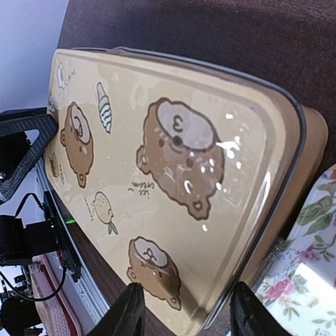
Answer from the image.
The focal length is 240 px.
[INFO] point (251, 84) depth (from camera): 65mm
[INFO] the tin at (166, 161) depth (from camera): 87mm
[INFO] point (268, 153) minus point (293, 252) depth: -31mm
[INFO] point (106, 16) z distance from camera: 218mm
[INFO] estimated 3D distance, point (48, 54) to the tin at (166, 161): 456mm
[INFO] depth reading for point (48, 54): 402mm
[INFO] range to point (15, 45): 353mm
